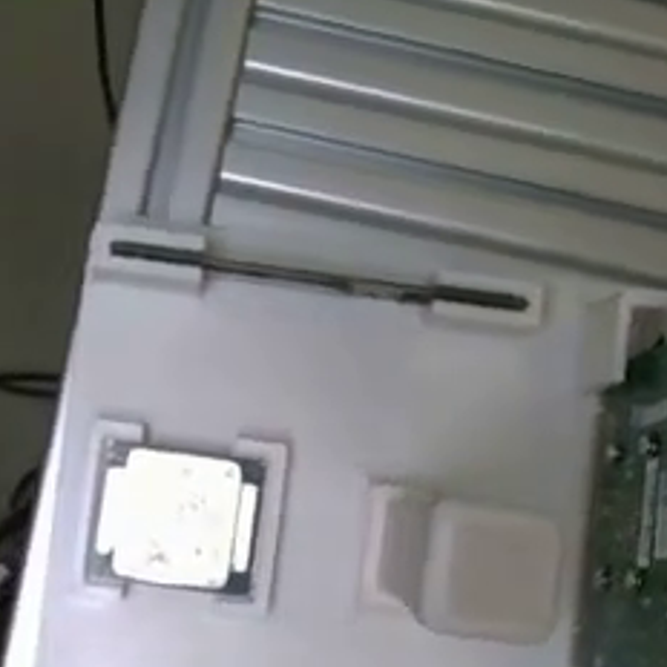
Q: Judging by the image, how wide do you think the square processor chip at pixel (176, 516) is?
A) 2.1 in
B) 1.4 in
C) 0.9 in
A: A)
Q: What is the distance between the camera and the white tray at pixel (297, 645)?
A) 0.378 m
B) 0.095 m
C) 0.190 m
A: A)
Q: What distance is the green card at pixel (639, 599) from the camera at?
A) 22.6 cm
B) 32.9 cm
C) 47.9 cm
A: B)
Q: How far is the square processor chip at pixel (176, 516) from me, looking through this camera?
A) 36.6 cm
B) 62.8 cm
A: A)
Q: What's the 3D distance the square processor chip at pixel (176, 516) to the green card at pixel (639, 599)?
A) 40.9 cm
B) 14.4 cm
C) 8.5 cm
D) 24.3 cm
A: B)
